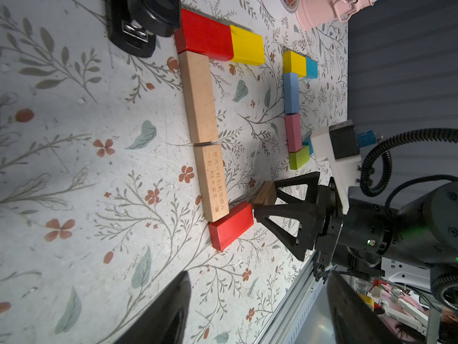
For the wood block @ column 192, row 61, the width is 27 mm.
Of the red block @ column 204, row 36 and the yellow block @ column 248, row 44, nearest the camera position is the red block.
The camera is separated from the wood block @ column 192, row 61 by 171 mm.
